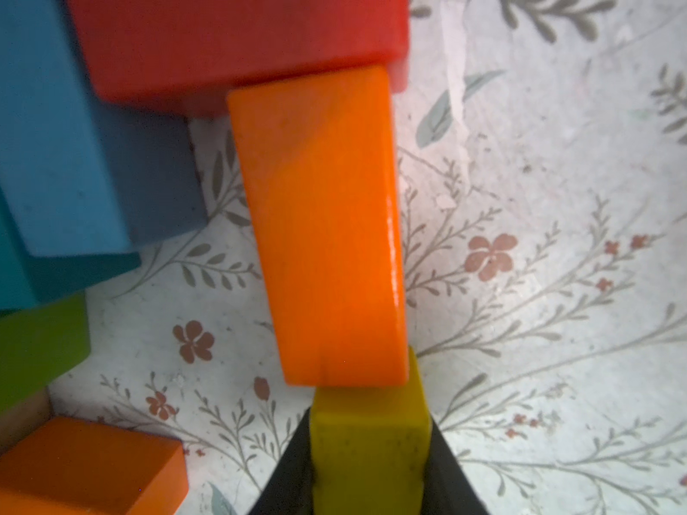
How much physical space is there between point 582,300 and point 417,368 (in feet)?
0.16

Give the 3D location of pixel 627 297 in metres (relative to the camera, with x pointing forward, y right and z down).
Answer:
(0.073, 0.078, 0.010)

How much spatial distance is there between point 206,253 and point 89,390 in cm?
8.4

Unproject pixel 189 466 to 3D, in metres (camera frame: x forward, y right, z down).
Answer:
(0.127, -0.064, 0.083)

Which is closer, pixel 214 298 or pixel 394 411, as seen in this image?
pixel 394 411

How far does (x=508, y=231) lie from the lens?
0.244 feet

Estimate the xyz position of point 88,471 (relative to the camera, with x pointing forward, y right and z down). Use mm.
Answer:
(113, -93, 73)

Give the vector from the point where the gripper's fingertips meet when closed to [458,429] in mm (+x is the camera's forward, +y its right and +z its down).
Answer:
(1, 32, 5)

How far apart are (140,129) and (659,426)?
0.535ft

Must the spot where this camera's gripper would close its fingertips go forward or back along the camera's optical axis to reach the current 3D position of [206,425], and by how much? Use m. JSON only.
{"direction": "forward", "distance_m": 0.023}

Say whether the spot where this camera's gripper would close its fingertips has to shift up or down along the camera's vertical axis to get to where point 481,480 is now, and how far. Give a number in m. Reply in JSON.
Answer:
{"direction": "down", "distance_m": 0.025}

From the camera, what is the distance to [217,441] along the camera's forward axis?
119mm

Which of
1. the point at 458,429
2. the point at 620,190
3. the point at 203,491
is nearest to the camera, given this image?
the point at 620,190

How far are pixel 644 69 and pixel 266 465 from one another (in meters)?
0.16

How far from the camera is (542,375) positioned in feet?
0.28

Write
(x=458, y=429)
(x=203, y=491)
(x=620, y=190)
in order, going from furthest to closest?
1. (x=203, y=491)
2. (x=458, y=429)
3. (x=620, y=190)

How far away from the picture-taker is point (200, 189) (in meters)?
0.09

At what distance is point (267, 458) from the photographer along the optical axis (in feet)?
0.38

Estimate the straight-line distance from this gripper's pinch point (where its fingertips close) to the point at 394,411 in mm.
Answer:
31

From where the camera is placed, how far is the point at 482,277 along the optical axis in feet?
0.26

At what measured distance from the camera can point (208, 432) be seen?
119mm

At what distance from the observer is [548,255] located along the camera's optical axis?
74 millimetres

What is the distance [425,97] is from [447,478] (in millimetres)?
84

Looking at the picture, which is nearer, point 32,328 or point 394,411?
point 394,411

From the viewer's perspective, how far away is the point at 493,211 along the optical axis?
0.07m

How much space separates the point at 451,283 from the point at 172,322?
0.10 meters

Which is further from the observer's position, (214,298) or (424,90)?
(214,298)
